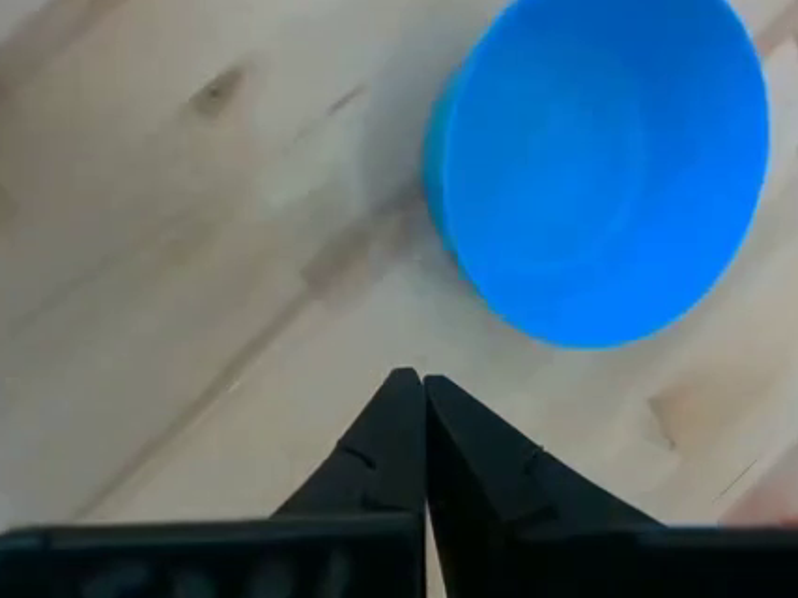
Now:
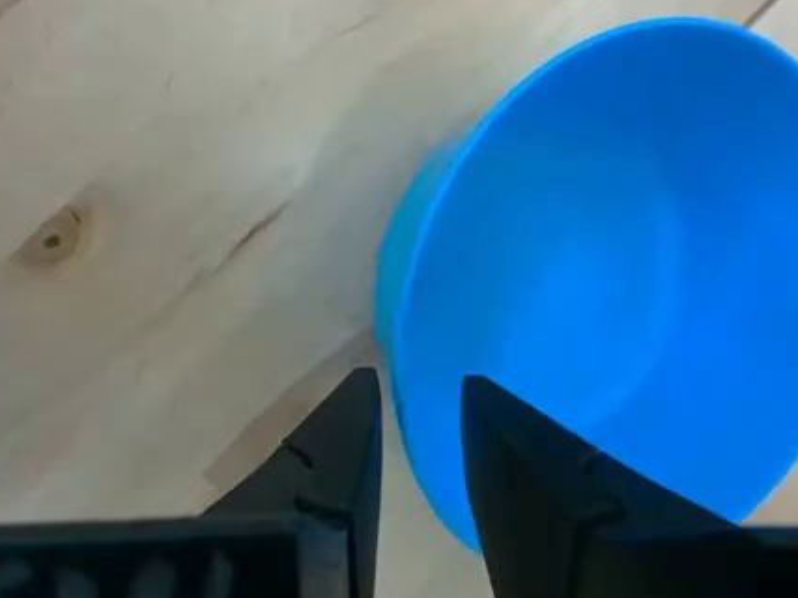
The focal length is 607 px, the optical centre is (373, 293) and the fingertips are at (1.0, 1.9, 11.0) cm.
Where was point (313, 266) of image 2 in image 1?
[380, 130]
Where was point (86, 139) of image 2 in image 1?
[242, 26]
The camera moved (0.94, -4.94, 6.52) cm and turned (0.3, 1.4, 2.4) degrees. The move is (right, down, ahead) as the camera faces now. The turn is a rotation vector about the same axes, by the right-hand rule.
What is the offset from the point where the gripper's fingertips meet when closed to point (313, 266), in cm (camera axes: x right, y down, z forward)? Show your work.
Same point in image 1: (380, 130)
Lens distortion: small
Without the rotation = (380, 130) rotated by (-0.3, -1.4, -2.4) degrees = (358, 134)
Shift in y = 134 − 266 = -132 px
Pixels from centre = 134 − 293 = -159 px
Depth = (focal length × move down − pixels from centre × move ahead) ÷ shift = (607 × (-4.94) − (-159) × 6.52) ÷ (-132) = (-2998.58 − (-1036.68)) ÷ (-132) = -1961.9 ÷ (-132) = 14.9 cm
Right of the camera = (x − centre x) × depth ÷ focal length = (313 − 373) × 14.9 ÷ 607 = -1.5 cm
Down from the camera = (y − centre y) × depth ÷ focal length = (266 − 293) × 14.9 ÷ 607 = -0.7 cm
From the fingertips = (right, down, depth) − fingertips = (-1.5, -0.7, 14.9) − (1.0, 1.9, 11.0) = (-2.5, -2.6, 3.9) cm
Between the fingers? no
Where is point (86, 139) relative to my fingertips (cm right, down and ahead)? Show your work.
Same point in image 1: (242, 26)
Lens distortion: small
Without the rotation = (242, 26) rotated by (-0.3, -1.4, -2.4) degrees = (216, 34)
Shift in x = 216 − 86 = 130 px
Pixels from centre = 216 − 373 = -157 px
Depth = (focal length × move right − pixels from centre × move ahead) ÷ shift = (607 × 0.94 − (-157) × 6.52) ÷ 130 = (570.58 − (-1023.64)) ÷ 130 = 1594.22 ÷ 130 = 12.3 cm
Right of the camera = (x − centre x) × depth ÷ focal length = (86 − 373) × 12.3 ÷ 607 = -5.8 cm
Down from the camera = (y − centre y) × depth ÷ focal length = (139 − 293) × 12.3 ÷ 607 = -3.1 cm
From the fingertips = (right, down, depth) − fingertips = (-5.8, -3.1, 12.3) − (1.0, 1.9, 11.0) = (-6.8, -5.0, 1.3) cm
Between the fingers? no
